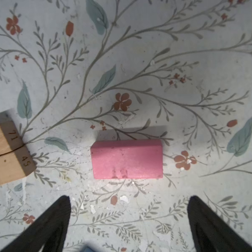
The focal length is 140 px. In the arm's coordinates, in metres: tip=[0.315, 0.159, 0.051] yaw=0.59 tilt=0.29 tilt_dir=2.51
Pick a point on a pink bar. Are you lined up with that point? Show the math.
Pink bar: at (126, 159)
Spot straight below the gripper: (131, 179)
Error right in the picture ≈ -0.004 m
Error up in the picture ≈ 0.017 m
Picture right, in the arm's axes = (cos(yaw), sin(yaw)) = (cos(0.59), sin(0.59)) = (0.831, 0.556)
Picture up, in the arm's axes = (-sin(yaw), cos(yaw)) = (-0.556, 0.831)
Move = error right · picture right + error up · picture up = -0.004 · (0.831, 0.556) + 0.017 · (-0.556, 0.831) = (-0.013, 0.012) m
Target = tip + move = (0.315, 0.159) + (-0.013, 0.012) = (0.302, 0.171) m
Distance to move = √((-0.013)² + 0.012²) = 0.018 m
Lined up (within 0.02 m)? 0.018 < 0.02, so yes
